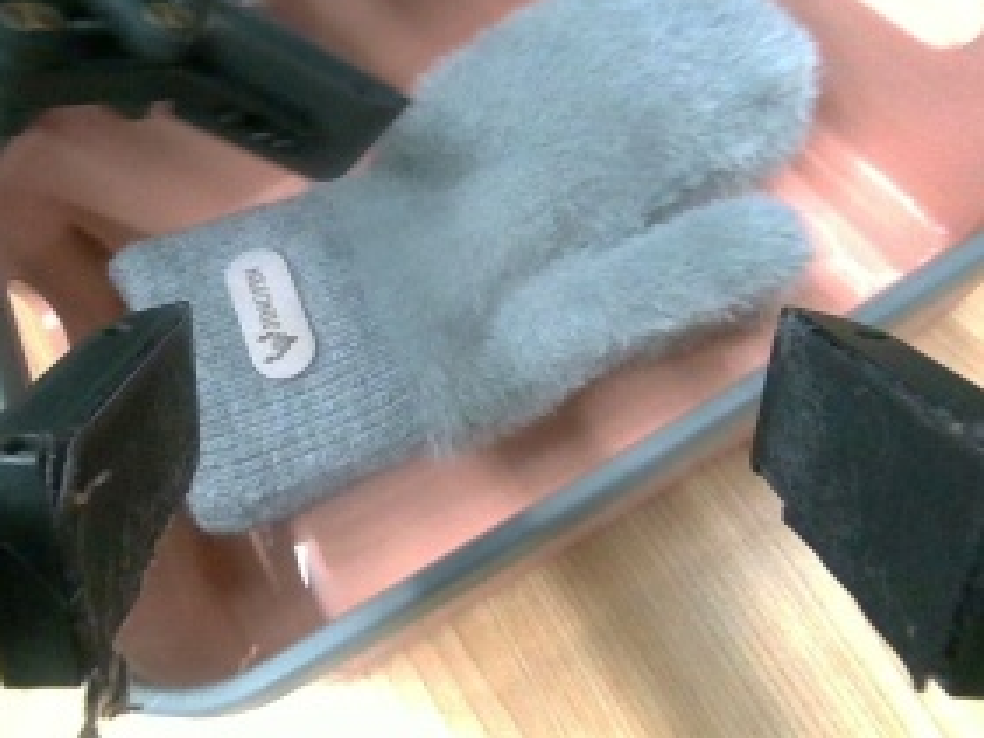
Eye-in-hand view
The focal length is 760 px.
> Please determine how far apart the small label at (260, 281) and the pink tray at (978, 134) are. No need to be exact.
It's about 20 cm.
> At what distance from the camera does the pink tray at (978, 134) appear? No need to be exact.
Its depth is about 21 cm.
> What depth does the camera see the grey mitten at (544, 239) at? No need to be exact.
I'd estimate 20 cm.
